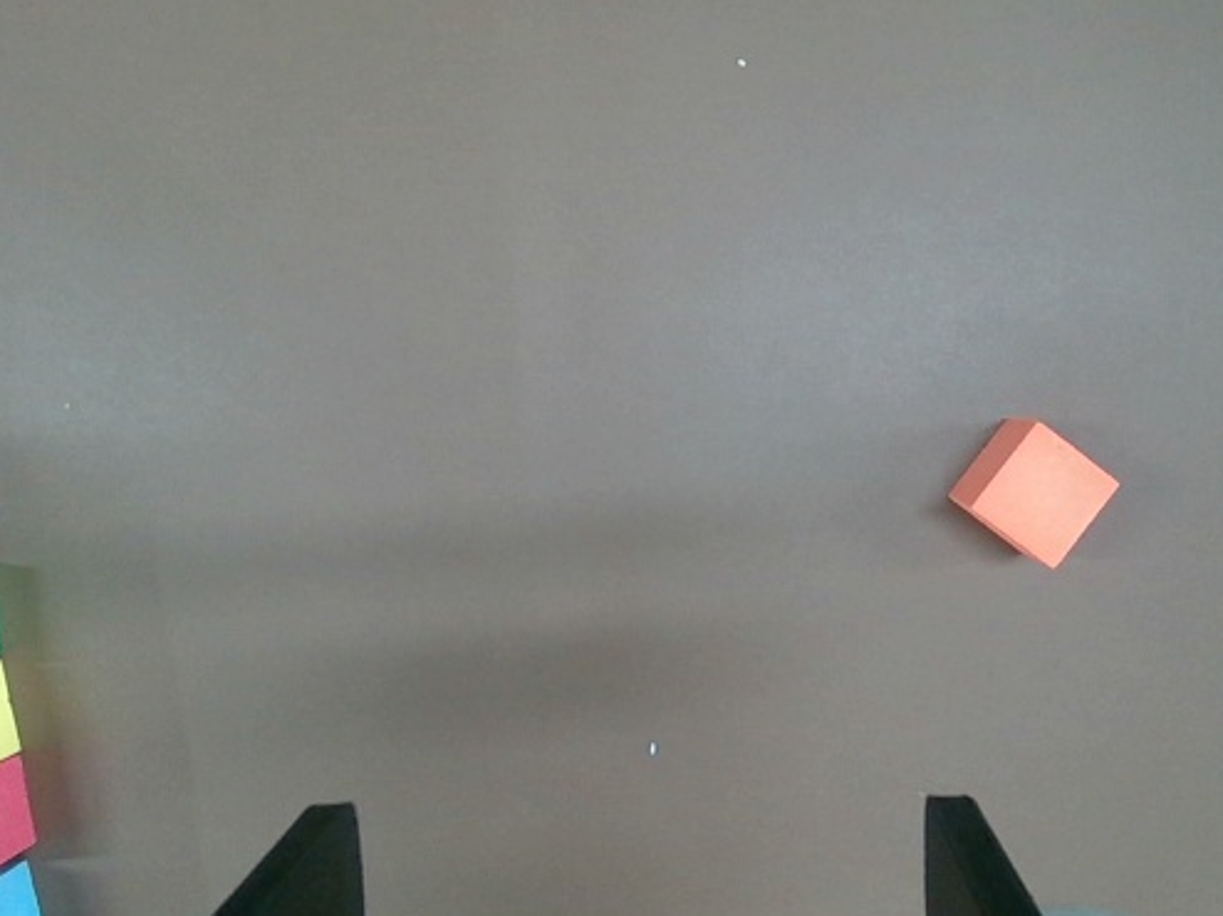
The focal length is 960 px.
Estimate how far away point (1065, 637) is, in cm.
59.7
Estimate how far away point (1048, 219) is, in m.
0.579
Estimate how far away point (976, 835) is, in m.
0.133
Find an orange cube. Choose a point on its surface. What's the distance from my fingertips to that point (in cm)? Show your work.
Where the fingertips would meet: at (643, 815), depth ≈ 16.4 cm
Orange cube: at (1033, 488), depth ≈ 53.1 cm
Ahead = object depth − fingertip depth = 53.1 − 16.4 = 36.7 cm
Right of the fingertips ≈ 19.2 cm
Down from the fingertips ≈ -4.7 cm
Total distance = √(ahead² + right² + down²) = √(36.7² + 19.2² + (-4.7)²) = 41.7 cm
